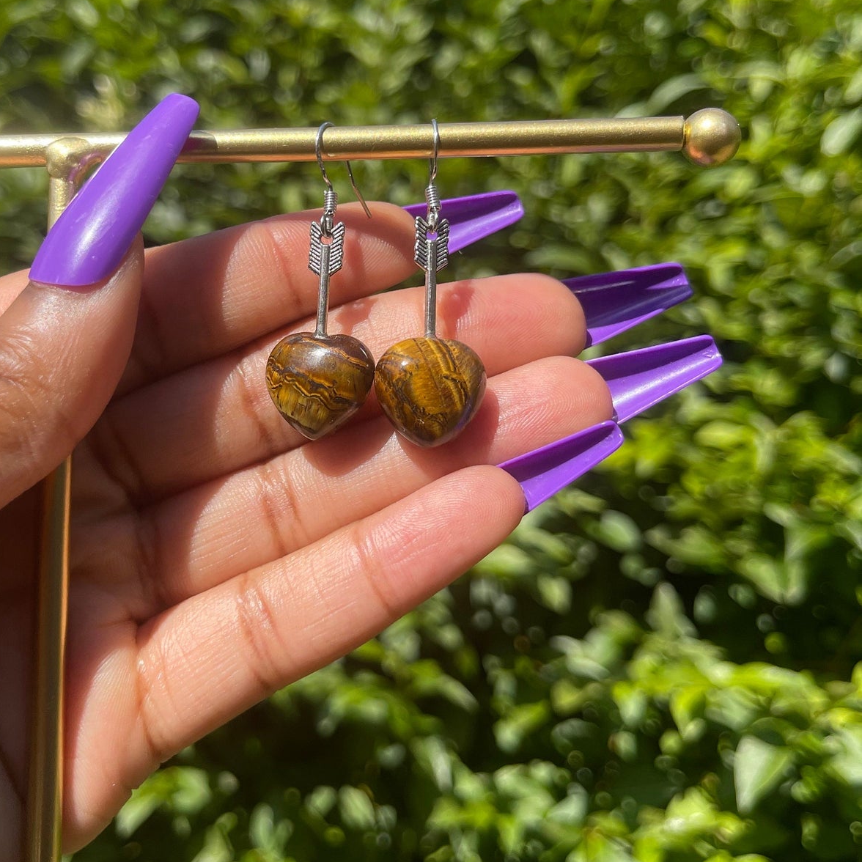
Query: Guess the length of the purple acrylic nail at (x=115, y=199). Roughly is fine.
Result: 0.03 metres.
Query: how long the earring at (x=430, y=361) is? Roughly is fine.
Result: 0.05 metres.
